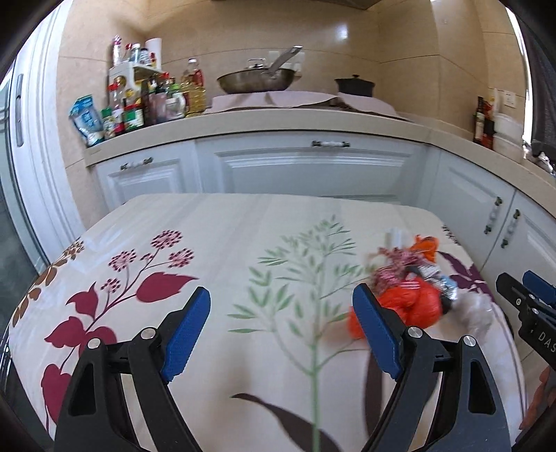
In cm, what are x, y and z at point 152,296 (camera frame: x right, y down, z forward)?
(-15.4, 7.6, 21.4)

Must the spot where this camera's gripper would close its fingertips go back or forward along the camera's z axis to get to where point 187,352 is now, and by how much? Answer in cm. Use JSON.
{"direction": "back", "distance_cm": 5.3}

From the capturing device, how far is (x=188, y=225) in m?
0.352

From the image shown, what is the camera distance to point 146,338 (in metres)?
0.065

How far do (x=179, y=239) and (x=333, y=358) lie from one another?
0.279 meters

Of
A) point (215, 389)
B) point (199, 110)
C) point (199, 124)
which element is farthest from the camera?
point (199, 110)

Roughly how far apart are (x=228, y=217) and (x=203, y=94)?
2.287ft

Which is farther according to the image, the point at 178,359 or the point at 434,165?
the point at 434,165

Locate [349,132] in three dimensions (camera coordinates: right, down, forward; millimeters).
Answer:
(207, -306, 572)

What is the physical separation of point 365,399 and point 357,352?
0.155 feet

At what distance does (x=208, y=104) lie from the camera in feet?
2.538

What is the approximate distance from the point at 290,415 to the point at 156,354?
0.119 meters

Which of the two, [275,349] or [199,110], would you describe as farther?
[199,110]

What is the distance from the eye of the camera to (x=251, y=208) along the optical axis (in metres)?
0.397

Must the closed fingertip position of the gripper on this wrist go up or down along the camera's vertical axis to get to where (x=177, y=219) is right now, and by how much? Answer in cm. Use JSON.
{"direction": "up", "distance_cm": 6.1}

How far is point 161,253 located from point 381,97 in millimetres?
1330

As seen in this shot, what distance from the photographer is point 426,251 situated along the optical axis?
0.738 feet

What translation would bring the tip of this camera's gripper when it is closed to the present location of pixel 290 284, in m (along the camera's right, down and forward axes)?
(0.011, 0.023, 0.106)

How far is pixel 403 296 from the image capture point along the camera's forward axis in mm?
163

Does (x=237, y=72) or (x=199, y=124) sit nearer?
(x=199, y=124)

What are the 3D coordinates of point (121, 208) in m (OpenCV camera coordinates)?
(-0.409, -0.064, 0.434)

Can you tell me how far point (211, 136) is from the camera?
1.745ft

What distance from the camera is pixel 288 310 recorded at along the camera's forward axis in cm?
20.5

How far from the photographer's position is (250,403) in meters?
0.126

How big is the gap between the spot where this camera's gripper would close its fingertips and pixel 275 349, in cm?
7.8

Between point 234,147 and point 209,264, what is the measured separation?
0.412 meters

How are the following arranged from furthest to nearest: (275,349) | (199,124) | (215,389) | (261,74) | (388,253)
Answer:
(261,74)
(199,124)
(388,253)
(275,349)
(215,389)
